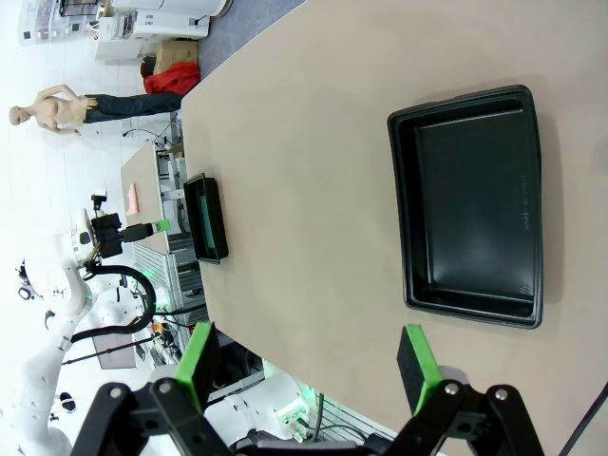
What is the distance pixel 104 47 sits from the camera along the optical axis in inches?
88.90

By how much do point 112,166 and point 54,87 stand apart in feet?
3.279

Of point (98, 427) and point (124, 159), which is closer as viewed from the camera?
point (98, 427)

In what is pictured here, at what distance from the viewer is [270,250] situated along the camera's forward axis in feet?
1.846

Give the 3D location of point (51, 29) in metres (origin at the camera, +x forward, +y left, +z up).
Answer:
(2.060, 2.340, 1.927)

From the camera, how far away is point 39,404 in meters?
0.468

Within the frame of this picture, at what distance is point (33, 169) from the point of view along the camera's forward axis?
2.271 meters

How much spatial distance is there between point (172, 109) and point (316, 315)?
2906 mm

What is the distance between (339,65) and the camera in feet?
1.209

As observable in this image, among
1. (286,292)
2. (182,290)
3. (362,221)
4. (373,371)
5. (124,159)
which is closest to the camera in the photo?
(362,221)

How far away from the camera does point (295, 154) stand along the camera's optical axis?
0.465 m

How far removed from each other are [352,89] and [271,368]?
2.547 feet

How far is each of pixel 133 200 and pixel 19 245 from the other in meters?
1.410

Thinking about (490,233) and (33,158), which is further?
(33,158)

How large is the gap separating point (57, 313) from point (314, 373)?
548mm

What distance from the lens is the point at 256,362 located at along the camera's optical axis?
2.450 meters

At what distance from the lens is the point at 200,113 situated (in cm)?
69.2

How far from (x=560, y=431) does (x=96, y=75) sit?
3729mm

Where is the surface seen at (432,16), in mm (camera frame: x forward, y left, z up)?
(262, -124, 214)

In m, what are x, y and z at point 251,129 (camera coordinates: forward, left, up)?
(0.543, 0.088, 0.181)

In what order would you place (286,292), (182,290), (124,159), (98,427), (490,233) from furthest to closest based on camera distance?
(124,159)
(182,290)
(286,292)
(490,233)
(98,427)

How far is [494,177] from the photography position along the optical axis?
259 mm
